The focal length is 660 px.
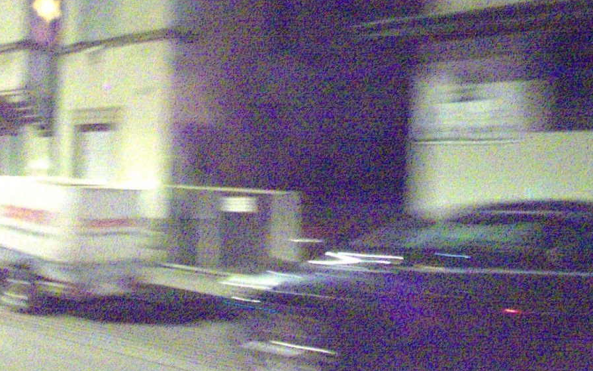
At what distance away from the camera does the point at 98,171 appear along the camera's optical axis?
41.7 feet

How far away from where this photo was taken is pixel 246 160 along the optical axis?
13456 mm

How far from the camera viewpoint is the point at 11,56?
12.7m

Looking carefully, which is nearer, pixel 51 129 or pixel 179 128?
pixel 179 128

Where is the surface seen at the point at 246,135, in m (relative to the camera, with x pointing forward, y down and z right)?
(13.43, -1.00, -1.05)

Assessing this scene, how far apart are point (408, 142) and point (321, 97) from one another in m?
4.87

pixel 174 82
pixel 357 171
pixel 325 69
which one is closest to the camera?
pixel 174 82

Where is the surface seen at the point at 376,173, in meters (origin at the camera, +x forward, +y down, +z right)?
(18.06, -0.31, 2.08)

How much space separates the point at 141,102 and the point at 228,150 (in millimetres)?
2035

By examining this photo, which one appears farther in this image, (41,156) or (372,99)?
(372,99)

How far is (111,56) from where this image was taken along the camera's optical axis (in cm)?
1228

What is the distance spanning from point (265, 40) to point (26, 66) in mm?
4840

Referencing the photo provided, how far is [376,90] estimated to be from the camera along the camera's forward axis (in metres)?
18.1

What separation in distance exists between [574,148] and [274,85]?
6946 millimetres

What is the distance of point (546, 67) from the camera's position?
809 centimetres

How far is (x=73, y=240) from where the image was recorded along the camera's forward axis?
7246mm

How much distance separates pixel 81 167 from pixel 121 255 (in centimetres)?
573

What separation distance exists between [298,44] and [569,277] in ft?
35.3

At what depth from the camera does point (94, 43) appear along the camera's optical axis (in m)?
12.7

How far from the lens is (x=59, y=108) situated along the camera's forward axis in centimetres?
1311

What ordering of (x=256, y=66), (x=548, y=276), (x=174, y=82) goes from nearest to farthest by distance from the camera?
1. (x=548, y=276)
2. (x=174, y=82)
3. (x=256, y=66)

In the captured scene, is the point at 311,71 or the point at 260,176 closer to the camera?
the point at 260,176

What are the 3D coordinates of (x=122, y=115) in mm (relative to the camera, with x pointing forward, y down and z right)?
(12075, -1274, -3289)
